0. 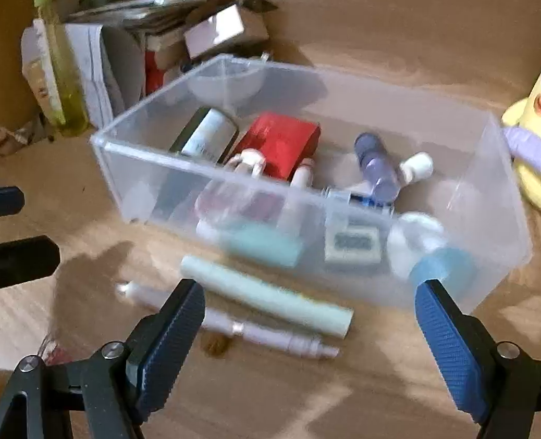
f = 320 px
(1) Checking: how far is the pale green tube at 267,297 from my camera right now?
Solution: 17.6 centimeters
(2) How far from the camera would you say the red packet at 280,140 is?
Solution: 26.1 centimeters
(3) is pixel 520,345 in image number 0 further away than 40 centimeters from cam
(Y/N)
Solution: N
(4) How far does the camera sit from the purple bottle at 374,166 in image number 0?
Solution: 21.7 centimeters
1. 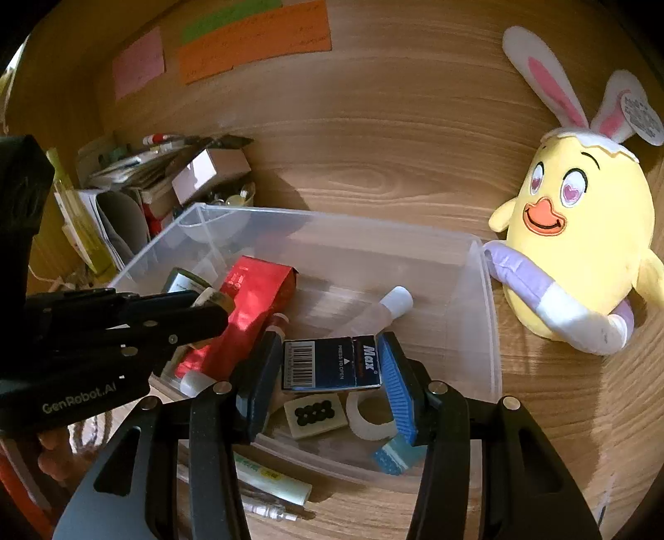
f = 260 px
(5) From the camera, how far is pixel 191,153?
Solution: 23.5 centimeters
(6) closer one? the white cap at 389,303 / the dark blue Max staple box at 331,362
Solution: the dark blue Max staple box
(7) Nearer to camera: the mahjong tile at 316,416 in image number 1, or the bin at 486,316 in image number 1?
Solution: the bin
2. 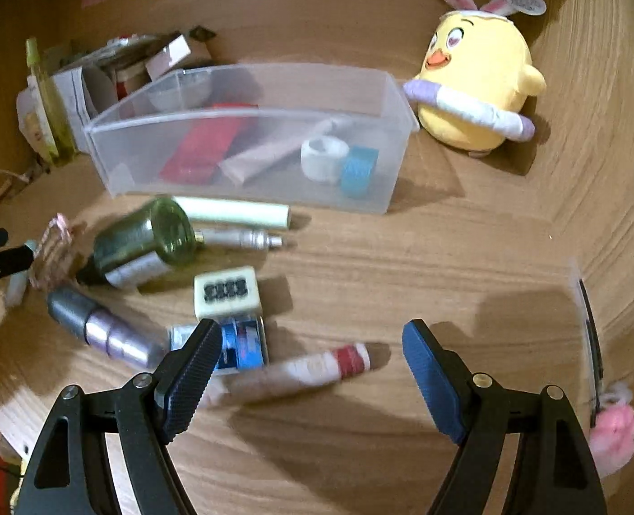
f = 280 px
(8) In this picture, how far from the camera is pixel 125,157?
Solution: 17.8 centimeters
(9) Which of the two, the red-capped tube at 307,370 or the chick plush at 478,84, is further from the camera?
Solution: the chick plush
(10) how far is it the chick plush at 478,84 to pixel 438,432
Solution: 27.8 centimeters
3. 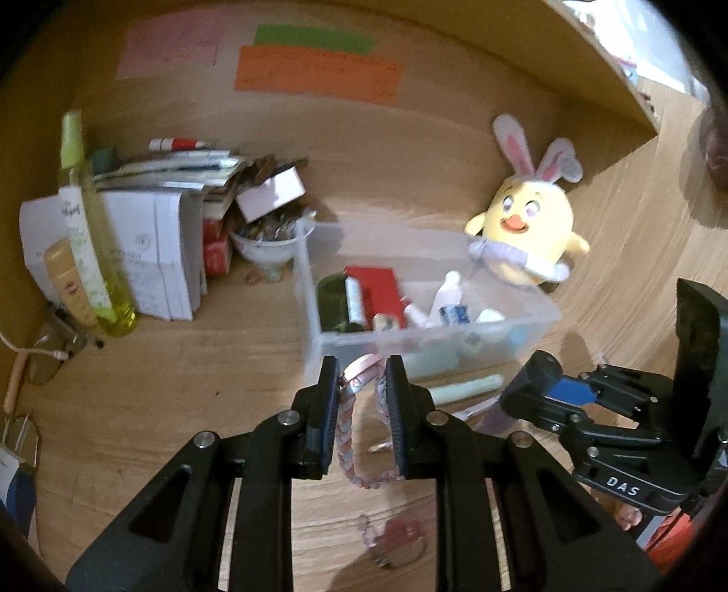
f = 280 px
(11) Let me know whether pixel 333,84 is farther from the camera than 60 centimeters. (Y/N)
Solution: N
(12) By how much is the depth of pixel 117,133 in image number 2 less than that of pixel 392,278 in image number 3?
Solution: 15.6 centimeters
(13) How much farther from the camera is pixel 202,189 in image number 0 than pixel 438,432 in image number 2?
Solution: 6.6 centimeters
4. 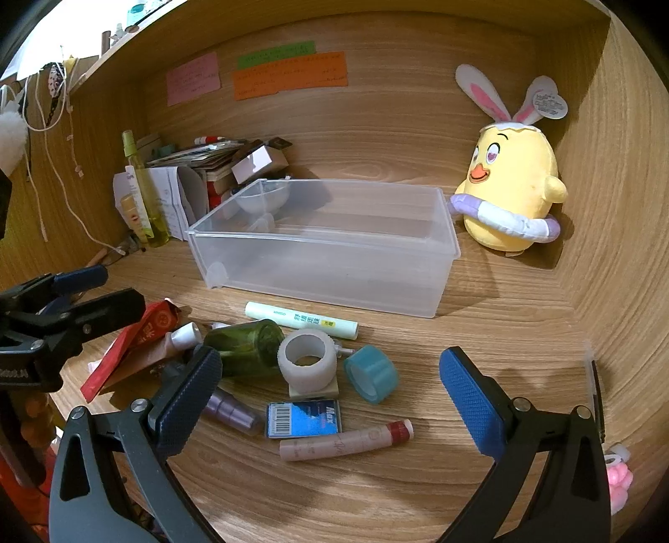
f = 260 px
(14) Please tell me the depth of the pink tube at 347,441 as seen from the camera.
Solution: 13.2 centimeters
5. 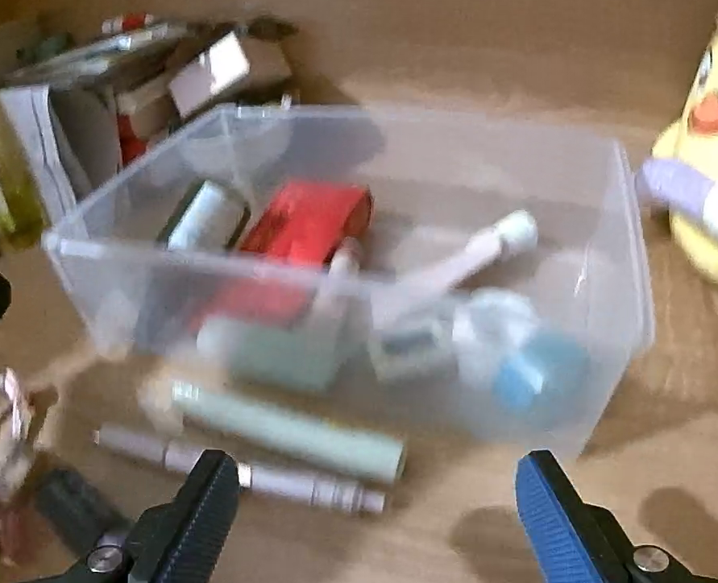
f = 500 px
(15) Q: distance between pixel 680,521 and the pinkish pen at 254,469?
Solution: 16.9 centimeters
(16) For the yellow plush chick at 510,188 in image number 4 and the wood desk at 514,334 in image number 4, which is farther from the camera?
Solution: the yellow plush chick
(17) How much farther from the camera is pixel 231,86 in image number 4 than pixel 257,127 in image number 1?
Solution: 9.4 centimeters
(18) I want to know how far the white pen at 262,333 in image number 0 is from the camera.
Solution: 16.4 centimeters
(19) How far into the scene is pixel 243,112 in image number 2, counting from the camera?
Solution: 14.7 centimeters
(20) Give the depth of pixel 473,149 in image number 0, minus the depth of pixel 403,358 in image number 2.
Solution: 10.2 centimeters
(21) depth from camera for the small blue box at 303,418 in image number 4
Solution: 15.3 centimeters
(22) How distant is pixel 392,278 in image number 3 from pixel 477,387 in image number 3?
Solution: 15.0 centimeters
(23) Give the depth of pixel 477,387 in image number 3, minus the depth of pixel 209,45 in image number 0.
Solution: -7.3 centimeters
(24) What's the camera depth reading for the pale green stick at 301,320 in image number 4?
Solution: 21.8 centimeters
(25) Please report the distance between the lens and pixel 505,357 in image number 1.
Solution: 16.4 centimeters
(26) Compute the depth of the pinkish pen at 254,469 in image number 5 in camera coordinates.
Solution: 17.9 centimeters
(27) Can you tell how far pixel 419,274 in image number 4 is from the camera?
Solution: 19.7 centimeters
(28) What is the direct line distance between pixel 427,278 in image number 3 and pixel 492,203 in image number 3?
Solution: 19.8 centimeters
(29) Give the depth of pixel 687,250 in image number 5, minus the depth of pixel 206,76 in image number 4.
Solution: -10.7 centimeters
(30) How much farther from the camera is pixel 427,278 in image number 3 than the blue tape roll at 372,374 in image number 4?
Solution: 22.4 centimeters
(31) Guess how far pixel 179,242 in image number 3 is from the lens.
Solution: 19.1 centimeters
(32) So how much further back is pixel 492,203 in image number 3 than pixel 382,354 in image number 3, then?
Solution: 23.2 centimeters
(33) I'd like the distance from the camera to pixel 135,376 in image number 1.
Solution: 6.4 centimeters
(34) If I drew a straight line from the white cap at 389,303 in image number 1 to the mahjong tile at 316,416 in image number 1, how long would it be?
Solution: 10.0 centimeters
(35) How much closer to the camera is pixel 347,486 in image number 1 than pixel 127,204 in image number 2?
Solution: 9.0 centimeters
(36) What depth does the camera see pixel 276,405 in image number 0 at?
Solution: 14.4 centimeters
